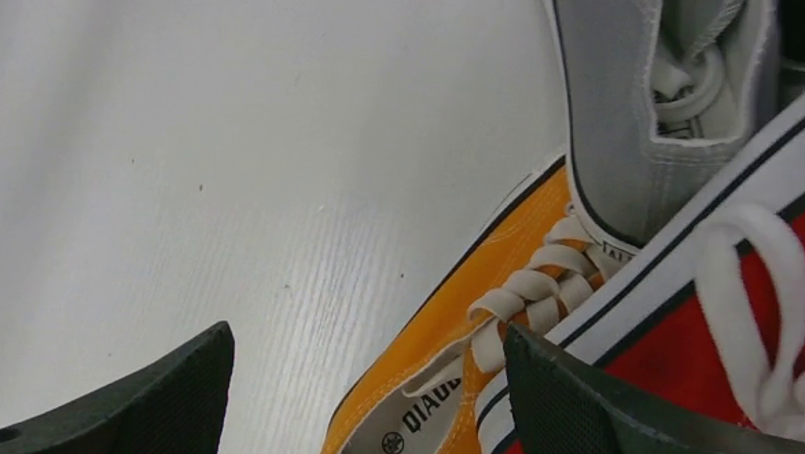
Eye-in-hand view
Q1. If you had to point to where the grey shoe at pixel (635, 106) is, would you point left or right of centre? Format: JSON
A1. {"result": "right"}

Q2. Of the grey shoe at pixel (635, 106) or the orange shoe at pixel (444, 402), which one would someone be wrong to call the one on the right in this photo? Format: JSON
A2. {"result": "the orange shoe"}

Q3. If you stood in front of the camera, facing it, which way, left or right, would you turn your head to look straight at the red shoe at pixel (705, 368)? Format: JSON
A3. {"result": "left"}

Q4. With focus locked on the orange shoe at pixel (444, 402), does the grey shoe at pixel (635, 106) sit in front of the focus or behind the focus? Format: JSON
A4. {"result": "in front of the focus"}

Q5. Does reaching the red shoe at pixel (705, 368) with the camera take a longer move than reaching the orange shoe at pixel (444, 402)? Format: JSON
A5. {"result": "no"}

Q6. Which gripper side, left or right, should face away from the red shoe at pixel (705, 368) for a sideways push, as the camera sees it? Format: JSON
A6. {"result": "left"}

